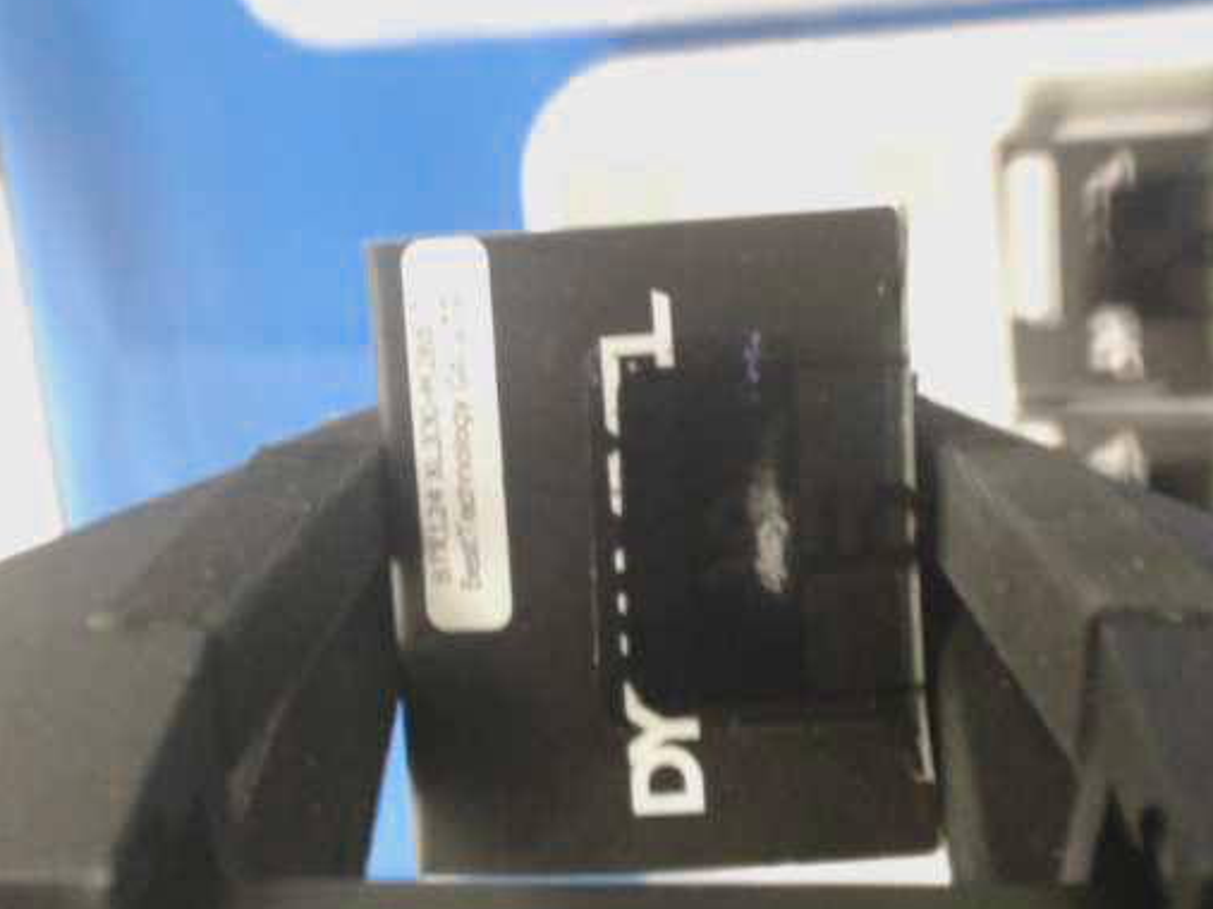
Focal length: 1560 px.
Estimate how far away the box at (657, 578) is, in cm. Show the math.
Physical span ~ 5.5 cm
Endpoints: (635, 227), (676, 867)
Apparent span = sqrt((676 - 635)**2 + (867 - 227)**2) = 641 px
Distance = focal length * physical span / apparent span = 1560 * 5.5 / 641 = 13.4 cm
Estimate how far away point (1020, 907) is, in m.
0.081
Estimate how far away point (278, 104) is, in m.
0.453
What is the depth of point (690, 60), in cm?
40.7
